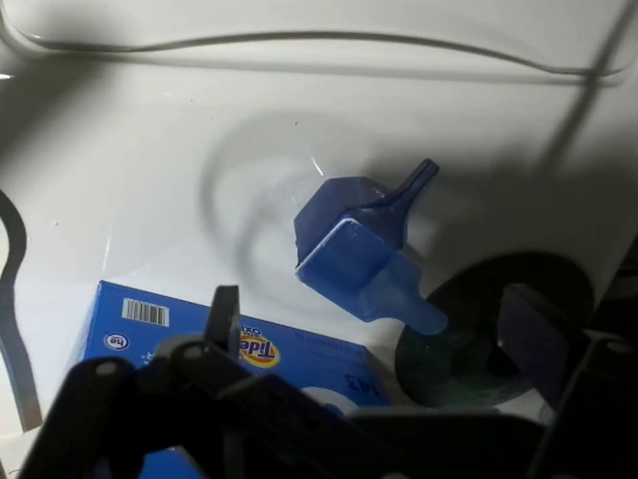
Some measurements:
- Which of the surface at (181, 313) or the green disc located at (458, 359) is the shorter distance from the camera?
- The surface at (181, 313) is nearer.
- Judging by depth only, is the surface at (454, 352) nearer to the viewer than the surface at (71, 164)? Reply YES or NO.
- NO.
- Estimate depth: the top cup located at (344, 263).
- Estimated at 0.355 m.
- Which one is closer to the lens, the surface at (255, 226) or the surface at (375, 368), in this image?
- Closer: the surface at (255, 226)
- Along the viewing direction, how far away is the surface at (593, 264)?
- Somewhere near 0.556 m.
